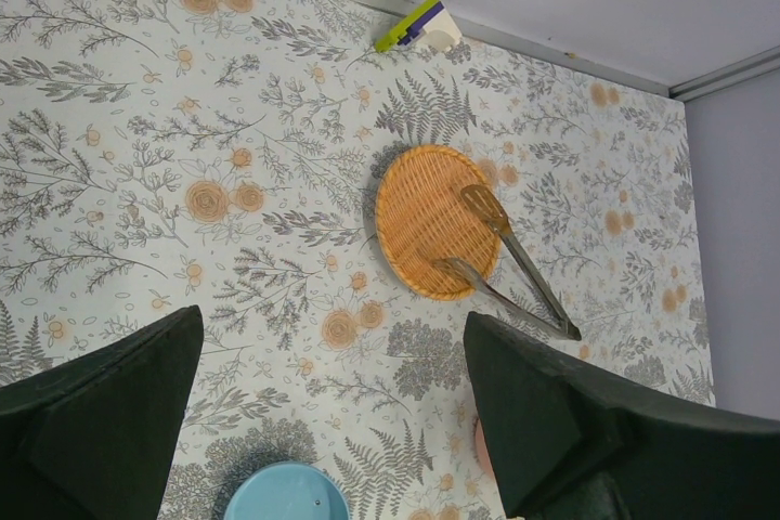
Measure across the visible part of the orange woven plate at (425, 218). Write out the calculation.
Physical size ≈ 17.5 cm
Edge pixels: (416, 148), (454, 299)
Size in pixels = √((454 - 416)² + (299 - 148)²) = 156 px
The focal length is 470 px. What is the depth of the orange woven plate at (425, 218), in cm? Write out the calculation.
Distance from the camera = focal length × physical size / size in pixels = 470 × 17.5 / 156 = 52.7 cm
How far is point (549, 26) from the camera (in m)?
0.646
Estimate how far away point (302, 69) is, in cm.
49.1
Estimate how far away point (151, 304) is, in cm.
40.2
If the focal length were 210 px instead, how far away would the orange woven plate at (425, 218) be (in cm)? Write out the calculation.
Distance from the camera = focal length × physical size / size in pixels = 210 × 17.5 / 156 = 23.6 cm
